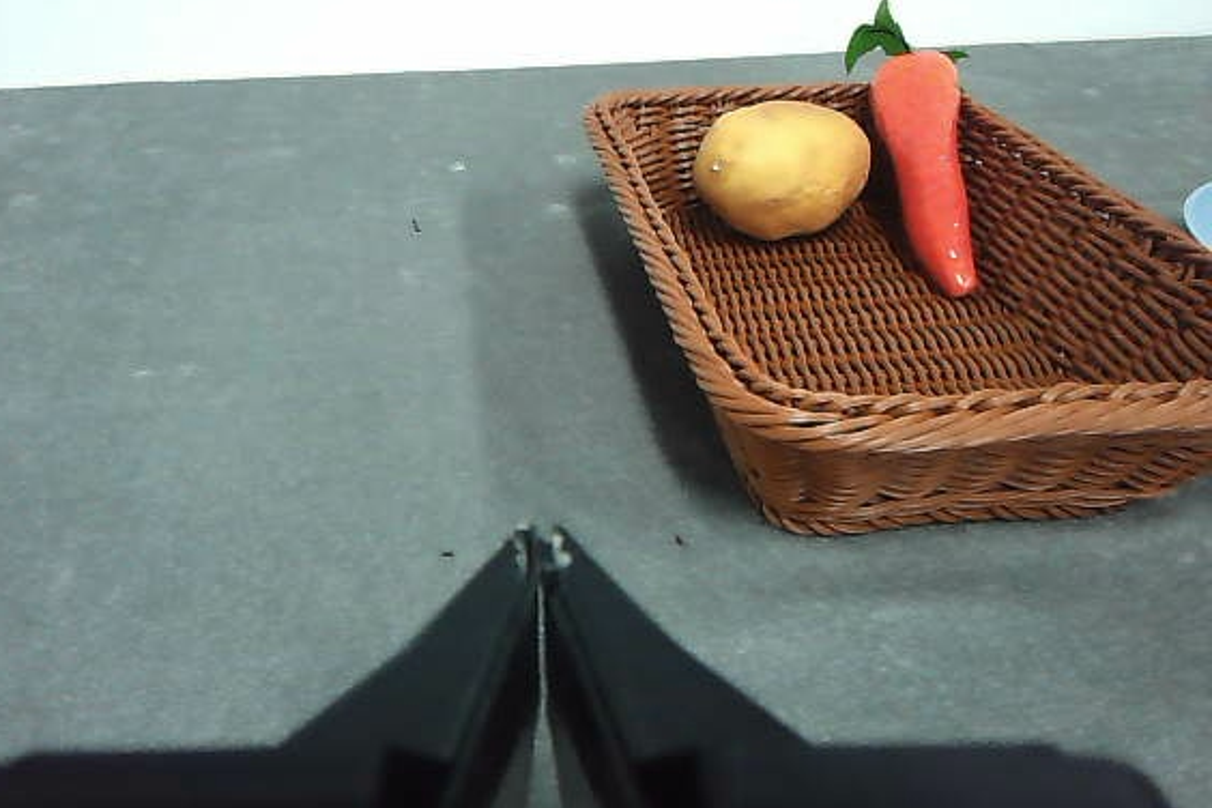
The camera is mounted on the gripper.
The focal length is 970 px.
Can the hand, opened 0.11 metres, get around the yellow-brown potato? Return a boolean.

True

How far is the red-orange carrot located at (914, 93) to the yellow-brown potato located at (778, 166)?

0.084 metres

